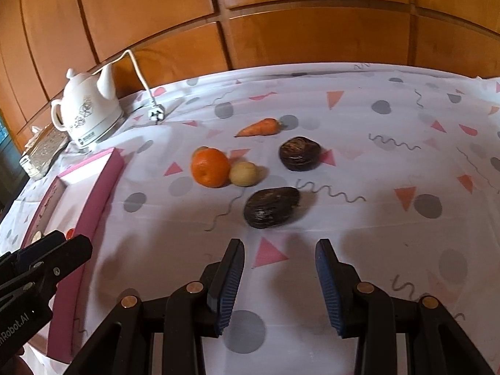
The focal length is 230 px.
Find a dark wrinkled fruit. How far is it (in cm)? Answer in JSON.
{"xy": [270, 207], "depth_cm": 16.5}
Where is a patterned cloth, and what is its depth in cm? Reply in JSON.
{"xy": [435, 188], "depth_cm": 18.7}
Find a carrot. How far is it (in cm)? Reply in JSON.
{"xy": [269, 126], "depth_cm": 27.4}
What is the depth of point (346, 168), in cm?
22.6
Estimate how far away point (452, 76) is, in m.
0.34
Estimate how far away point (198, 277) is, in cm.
15.7
